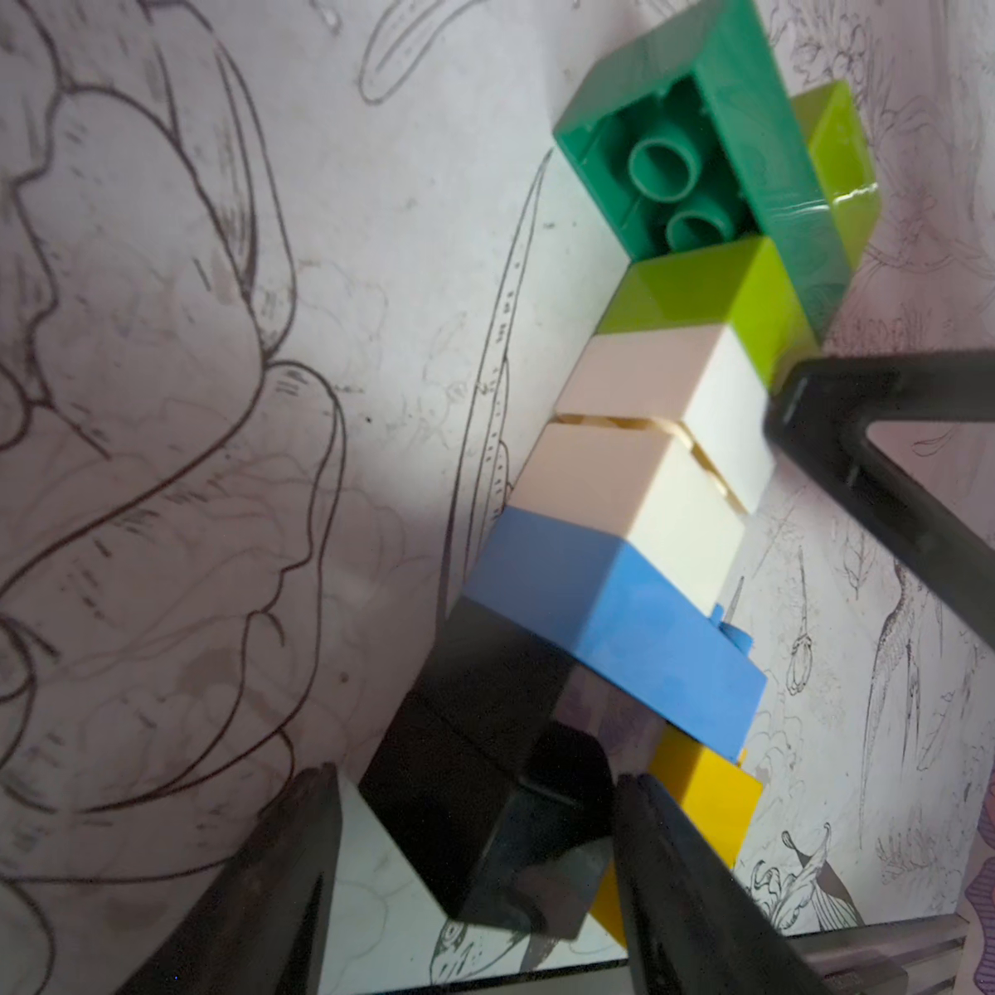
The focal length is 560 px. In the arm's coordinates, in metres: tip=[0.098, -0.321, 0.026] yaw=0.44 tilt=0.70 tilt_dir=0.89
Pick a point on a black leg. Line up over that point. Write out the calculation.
Black leg: pixel (465, 826)
Where the gripper would land: (479, 804)
Gap right in the image ≈ -0.008 m
Gap up in the image ≈ 0.005 m, after correcting for the viewing angle (in raw pixels, the point is below the landing spot)
Image right, in the arm's axes = (cos(yaw), sin(yaw)) = (cos(0.44), sin(0.44)) = (0.905, 0.426)
Image up, in the arm's axes = (-sin(yaw), cos(yaw)) = (-0.426, 0.905)
Move = gap right · image right + gap up · image up = -0.008 · (0.905, 0.426) + 0.005 · (-0.426, 0.905) = (-0.009, 0.001) m
Target = tip + move = (0.098, -0.321) + (-0.009, 0.001) = (0.089, -0.320) m
Distance to move = √((-0.009)² + 0.001²) = 0.009 m
Lined up already (within 0.02 m)? 0.009 < 0.02, so yes
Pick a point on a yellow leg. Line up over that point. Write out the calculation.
Yellow leg: pixel (706, 792)
Where the gripper would land: (479, 804)
Gap right in the image ≈ 0.042 m
Gap up in the image ≈ -0.008 m, after correcting for the viewing angle (in raw pixels, the point is above the landing spot)
Image right, in the arm's axes = (cos(yaw), sin(yaw)) = (cos(0.44), sin(0.44)) = (0.905, 0.426)
Image up, in the arm's axes = (-sin(yaw), cos(yaw)) = (-0.426, 0.905)
Move = gap right · image right + gap up · image up = 0.042 · (0.905, 0.426) + (-0.008) · (-0.426, 0.905) = (0.041, 0.011) m
Target = tip + move = (0.098, -0.321) + (0.041, 0.011) = (0.139, -0.310) m
Distance to move = √(0.041² + 0.011²) = 0.042 m
Lined up already (within 0.02 m)? 0.042 ≥ 0.02, so no
